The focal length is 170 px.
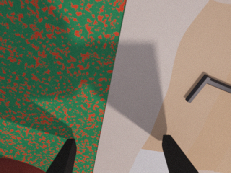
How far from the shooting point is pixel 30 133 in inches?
5.00

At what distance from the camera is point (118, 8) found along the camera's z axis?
7.9cm

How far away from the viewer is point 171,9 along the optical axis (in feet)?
0.253

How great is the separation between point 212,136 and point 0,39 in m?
0.147

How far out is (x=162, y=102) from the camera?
0.350 ft

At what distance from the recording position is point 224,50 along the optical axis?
8.7cm

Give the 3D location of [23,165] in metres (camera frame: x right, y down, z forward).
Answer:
(-0.076, 0.065, 0.144)

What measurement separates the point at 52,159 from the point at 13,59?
0.090 m

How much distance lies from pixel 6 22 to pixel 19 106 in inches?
2.12

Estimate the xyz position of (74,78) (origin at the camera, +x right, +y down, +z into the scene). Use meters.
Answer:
(-0.024, -0.005, 0.100)

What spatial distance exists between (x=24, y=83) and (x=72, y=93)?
0.029 m

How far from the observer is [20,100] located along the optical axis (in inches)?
4.35

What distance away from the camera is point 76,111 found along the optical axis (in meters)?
0.114

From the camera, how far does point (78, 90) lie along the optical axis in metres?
0.105

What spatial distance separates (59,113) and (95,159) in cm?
5.2

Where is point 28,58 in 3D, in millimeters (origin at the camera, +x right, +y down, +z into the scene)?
(-48, -15, 94)

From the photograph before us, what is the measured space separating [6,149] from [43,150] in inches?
1.16

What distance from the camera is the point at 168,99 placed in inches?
4.14
